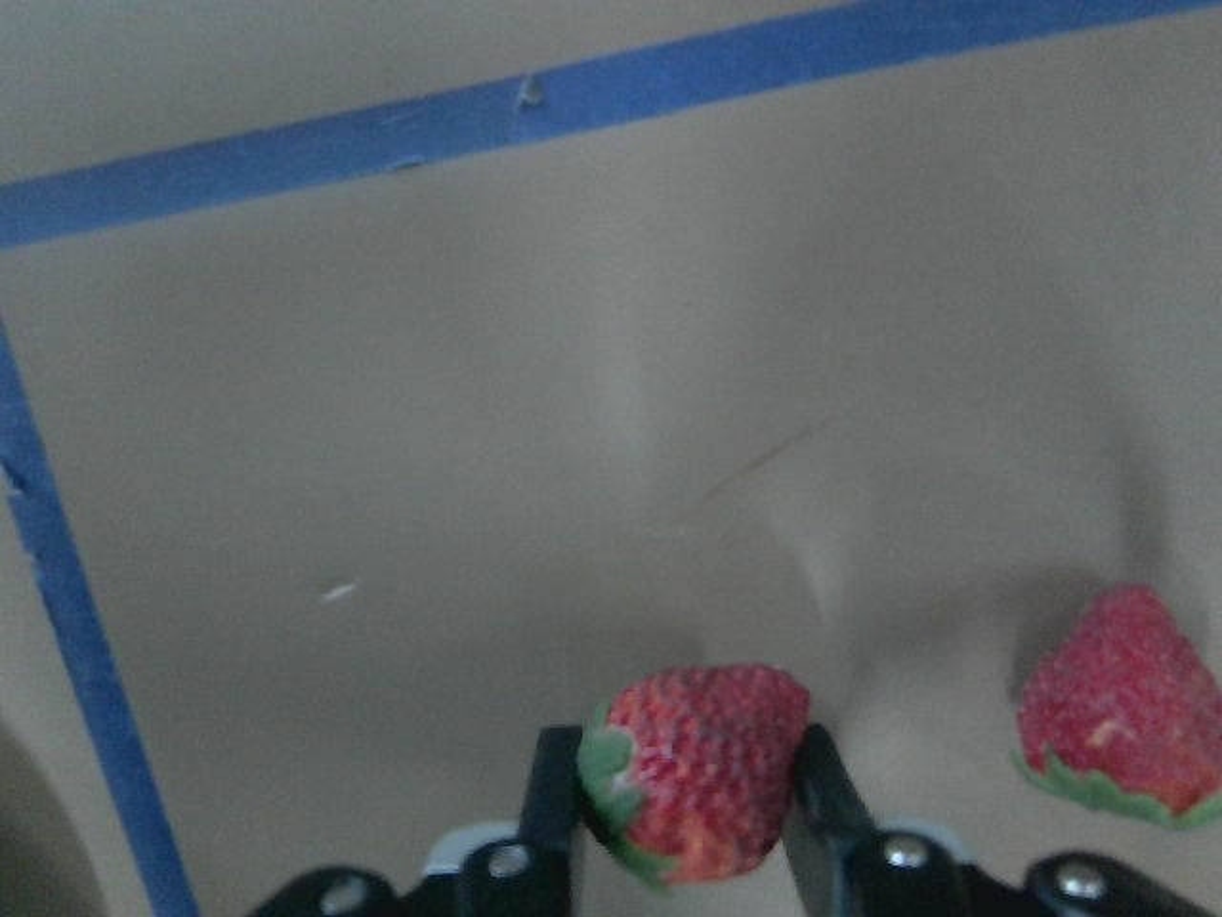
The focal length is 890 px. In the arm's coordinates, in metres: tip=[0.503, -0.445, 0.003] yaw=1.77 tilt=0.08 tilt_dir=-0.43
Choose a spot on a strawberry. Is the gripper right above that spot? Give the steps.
Strawberry: at (684, 763)
Where the gripper would land: (681, 781)
Gap right in the picture ≈ 0.001 m
Gap up in the picture ≈ 0.018 m
Picture right, in the arm's axes = (cos(yaw), sin(yaw)) = (cos(1.77), sin(1.77)) = (-0.198, 0.980)
Picture up, in the arm's axes = (-sin(yaw), cos(yaw)) = (-0.980, -0.198)
Move = gap right * picture right + gap up * picture up = 0.001 * (-0.198, 0.980) + 0.018 * (-0.980, -0.198) = (-0.018, -0.003) m
Goal = tip + move = (0.503, -0.445) + (-0.018, -0.003) = (0.485, -0.448) m
Distance to move = sqrt((-0.018)^2 + (-0.003)^2) = 0.018 m
Lined up (within 0.02 m)? 0.018 < 0.02, so yes
